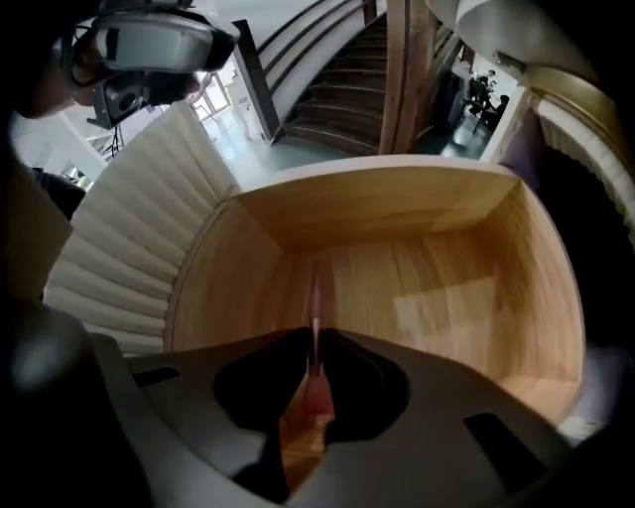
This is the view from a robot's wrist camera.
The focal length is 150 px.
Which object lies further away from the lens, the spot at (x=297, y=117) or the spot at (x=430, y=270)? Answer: spot at (x=297, y=117)
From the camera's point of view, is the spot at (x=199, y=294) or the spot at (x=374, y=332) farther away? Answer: spot at (x=374, y=332)
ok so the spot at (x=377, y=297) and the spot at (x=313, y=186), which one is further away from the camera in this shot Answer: spot at (x=377, y=297)
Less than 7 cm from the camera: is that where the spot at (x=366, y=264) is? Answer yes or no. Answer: no
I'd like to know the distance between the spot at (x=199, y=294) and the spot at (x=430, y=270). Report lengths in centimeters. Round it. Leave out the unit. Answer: 22
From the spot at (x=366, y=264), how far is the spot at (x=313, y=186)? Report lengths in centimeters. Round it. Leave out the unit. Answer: 10
